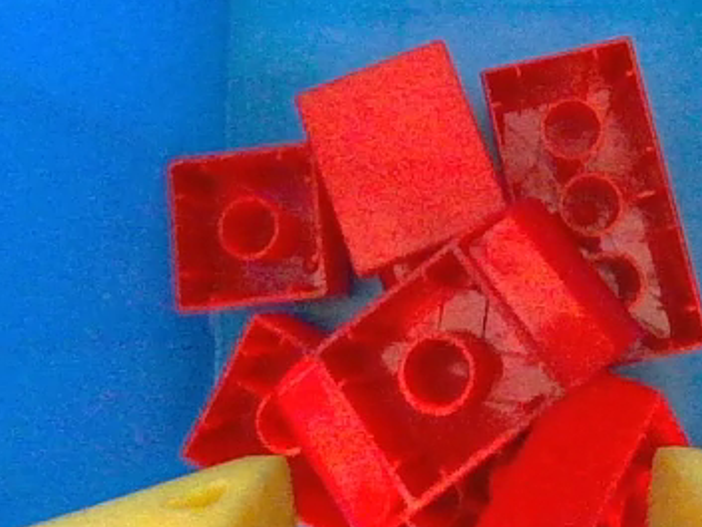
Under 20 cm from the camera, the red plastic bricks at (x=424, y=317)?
yes
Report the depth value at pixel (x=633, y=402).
12.8 cm
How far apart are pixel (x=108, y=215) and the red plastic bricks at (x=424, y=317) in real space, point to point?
5.8 cm
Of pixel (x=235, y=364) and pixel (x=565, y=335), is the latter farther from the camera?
no
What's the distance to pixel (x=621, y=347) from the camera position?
12.5 cm
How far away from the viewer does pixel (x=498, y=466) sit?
13.7 cm
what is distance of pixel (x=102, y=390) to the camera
14.4 cm
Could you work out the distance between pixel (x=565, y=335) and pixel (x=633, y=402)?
1.8 cm
